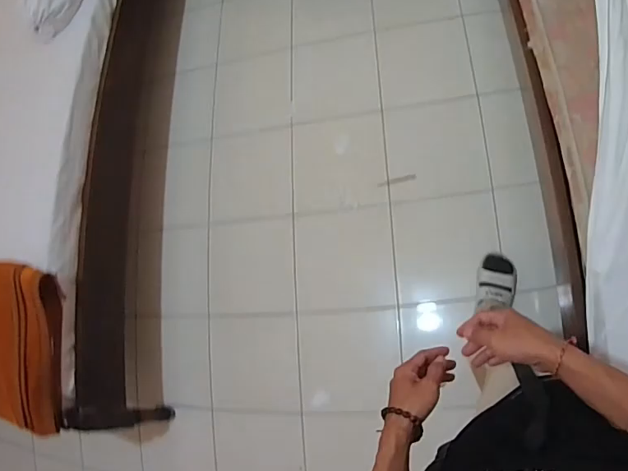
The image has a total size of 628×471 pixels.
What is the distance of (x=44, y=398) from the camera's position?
1.108 meters

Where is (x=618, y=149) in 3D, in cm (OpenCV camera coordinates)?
(53.7, -13.6, 77.5)

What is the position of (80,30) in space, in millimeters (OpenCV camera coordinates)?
(-742, -600, 1366)

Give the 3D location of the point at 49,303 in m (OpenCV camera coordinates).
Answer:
(-0.673, 0.196, 1.170)

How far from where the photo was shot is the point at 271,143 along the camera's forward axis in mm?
1658

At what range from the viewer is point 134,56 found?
5.161ft

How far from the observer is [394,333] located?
4.544 feet

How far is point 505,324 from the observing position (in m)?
0.565

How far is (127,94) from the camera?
1501 millimetres

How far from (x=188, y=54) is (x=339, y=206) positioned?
0.887 m

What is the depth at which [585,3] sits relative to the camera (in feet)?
2.798

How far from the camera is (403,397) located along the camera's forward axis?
59.2 cm

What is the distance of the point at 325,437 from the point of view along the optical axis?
1.437m
